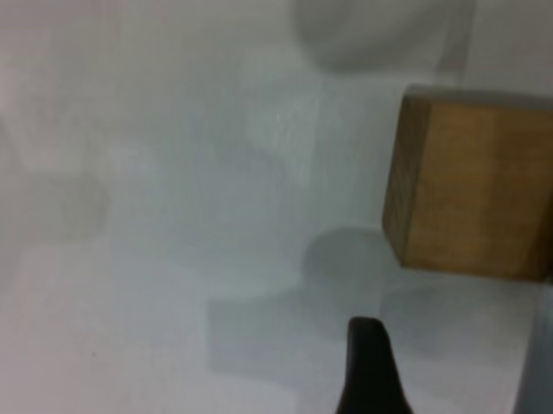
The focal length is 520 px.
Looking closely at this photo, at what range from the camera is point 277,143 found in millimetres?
139

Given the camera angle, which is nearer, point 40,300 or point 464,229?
point 464,229

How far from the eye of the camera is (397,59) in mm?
132

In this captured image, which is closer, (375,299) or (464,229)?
(464,229)

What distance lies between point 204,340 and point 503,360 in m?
0.086

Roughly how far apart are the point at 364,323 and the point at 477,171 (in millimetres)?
42

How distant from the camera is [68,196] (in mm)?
146

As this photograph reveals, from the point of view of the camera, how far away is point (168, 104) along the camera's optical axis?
5.46 inches

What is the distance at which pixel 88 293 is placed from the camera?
153 mm

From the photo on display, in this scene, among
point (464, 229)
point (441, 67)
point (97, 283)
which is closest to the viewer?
point (464, 229)

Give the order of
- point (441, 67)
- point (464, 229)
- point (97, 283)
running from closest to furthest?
point (464, 229)
point (441, 67)
point (97, 283)

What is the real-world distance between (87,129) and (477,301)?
11.6cm

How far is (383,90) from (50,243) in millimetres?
101

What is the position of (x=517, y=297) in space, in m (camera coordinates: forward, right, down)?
(0.145, 0.067, 0.024)

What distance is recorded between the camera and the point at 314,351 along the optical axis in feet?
0.502

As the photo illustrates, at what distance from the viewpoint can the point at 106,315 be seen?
6.08 inches

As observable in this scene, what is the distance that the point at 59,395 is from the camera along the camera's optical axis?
162mm

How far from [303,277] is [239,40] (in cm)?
6.6

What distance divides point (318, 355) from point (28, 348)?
0.086m

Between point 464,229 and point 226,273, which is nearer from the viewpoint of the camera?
point 464,229

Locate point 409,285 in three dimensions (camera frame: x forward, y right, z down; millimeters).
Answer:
(147, 38, 21)

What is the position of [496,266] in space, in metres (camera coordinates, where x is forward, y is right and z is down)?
(0.109, 0.046, 0.011)

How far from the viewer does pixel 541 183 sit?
105 mm
